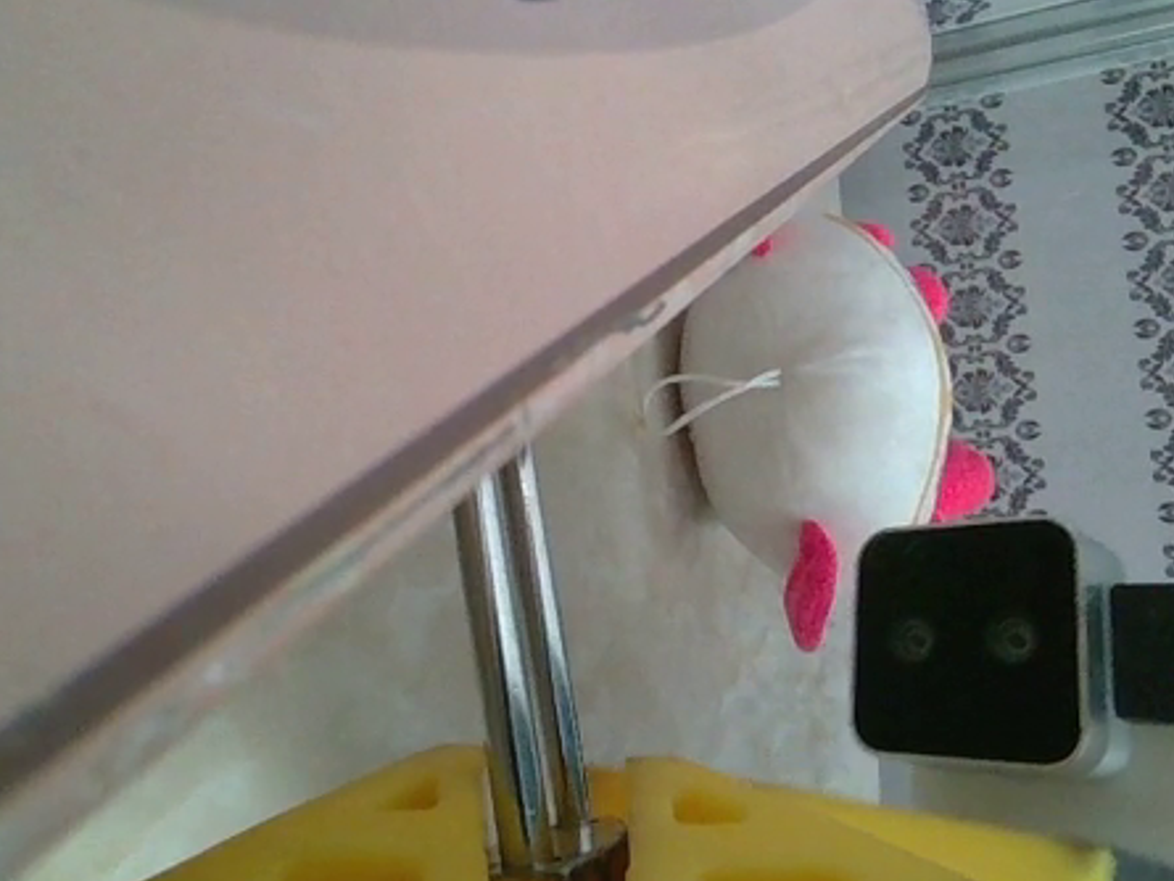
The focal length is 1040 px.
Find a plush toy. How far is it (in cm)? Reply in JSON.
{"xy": [824, 404], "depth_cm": 29.4}
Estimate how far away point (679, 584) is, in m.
0.326
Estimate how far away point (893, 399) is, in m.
0.296
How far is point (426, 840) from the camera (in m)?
0.073
